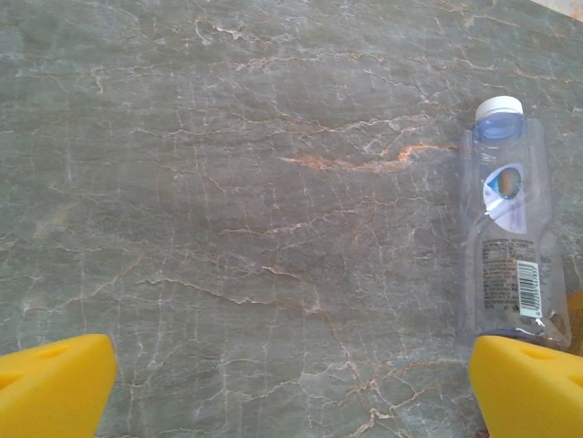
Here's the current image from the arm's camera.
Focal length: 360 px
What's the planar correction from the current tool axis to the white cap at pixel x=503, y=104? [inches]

Go 6.1 inches right and 1.3 inches up.

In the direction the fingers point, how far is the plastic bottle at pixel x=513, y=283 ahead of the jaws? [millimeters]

Something like 92 millimeters.

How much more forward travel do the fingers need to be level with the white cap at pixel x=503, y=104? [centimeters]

20.8 centimeters or so.

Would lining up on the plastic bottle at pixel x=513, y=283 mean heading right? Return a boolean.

true

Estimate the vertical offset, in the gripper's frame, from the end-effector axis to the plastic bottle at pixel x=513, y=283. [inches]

It's 1.7 inches down.

